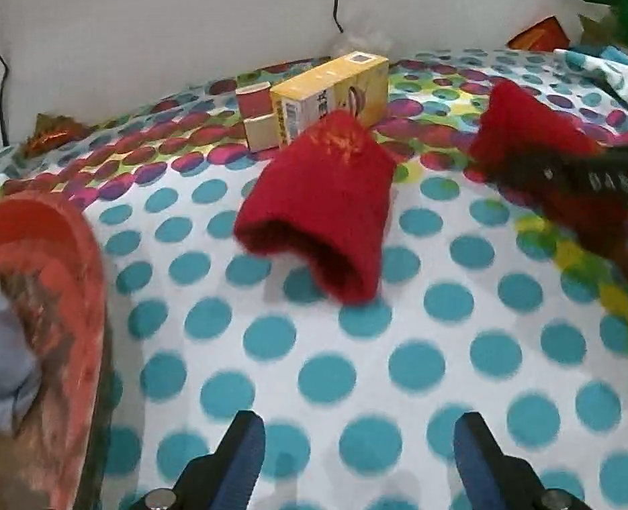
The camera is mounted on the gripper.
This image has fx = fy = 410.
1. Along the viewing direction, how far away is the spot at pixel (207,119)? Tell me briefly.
Looks like 33.7 cm.
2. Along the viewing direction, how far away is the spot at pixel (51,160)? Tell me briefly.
Looks like 34.1 cm.
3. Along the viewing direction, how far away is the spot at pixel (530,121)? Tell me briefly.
Looks like 20.8 cm.
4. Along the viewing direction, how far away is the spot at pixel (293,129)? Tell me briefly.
Looks like 25.7 cm.
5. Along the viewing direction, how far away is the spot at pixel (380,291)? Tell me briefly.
Looks like 19.3 cm.
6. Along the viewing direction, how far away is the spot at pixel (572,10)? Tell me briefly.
Looks like 38.5 cm.
